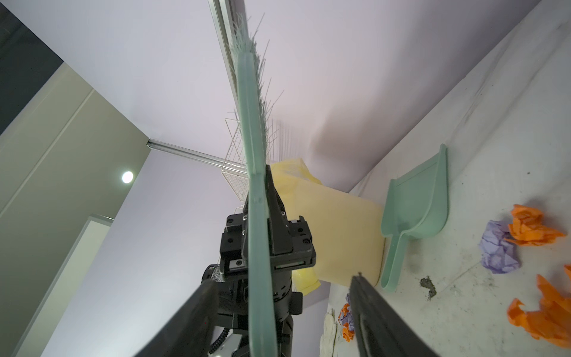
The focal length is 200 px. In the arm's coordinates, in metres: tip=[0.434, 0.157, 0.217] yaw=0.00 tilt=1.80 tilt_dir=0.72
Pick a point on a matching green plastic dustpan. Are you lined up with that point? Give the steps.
Matching green plastic dustpan: at (415, 214)
Going straight down, the gripper lands: right of the image
Offset right in the image ≈ 0.144 m, after correcting for the viewing angle (in raw pixels, the point is left of the landing spot)
Offset up in the image ≈ 0.225 m
Image right, in the arm's axes = (cos(yaw), sin(yaw)) = (cos(0.00), sin(0.00)) = (1.000, 0.000)
Image up, in the arm's axes = (-sin(yaw), cos(yaw)) = (0.000, 1.000)
Move = offset right × image right + offset up × image up = 0.144 × (1.000, 0.000) + 0.225 × (0.000, 1.000) = (0.144, 0.225) m
Goal = tip + move = (0.434, 0.157) + (0.144, 0.225) = (0.578, 0.382) m
Length of the move = √(0.144² + 0.225²) = 0.267 m
Lined up (within 0.02 m)? 0.267 ≥ 0.02, so no
